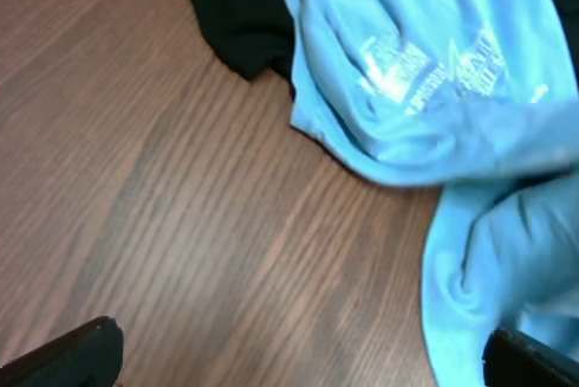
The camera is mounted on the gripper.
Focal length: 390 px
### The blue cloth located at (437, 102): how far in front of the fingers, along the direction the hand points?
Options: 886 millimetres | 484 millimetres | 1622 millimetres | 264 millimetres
264 millimetres

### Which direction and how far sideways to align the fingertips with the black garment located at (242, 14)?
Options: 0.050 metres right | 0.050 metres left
0.050 metres left

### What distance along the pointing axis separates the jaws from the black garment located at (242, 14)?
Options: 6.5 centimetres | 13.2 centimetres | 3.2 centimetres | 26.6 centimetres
26.6 centimetres

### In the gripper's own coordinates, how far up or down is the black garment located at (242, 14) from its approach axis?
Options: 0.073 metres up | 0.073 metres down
0.073 metres up

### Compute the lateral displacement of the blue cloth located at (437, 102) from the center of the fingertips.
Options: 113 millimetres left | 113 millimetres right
113 millimetres right

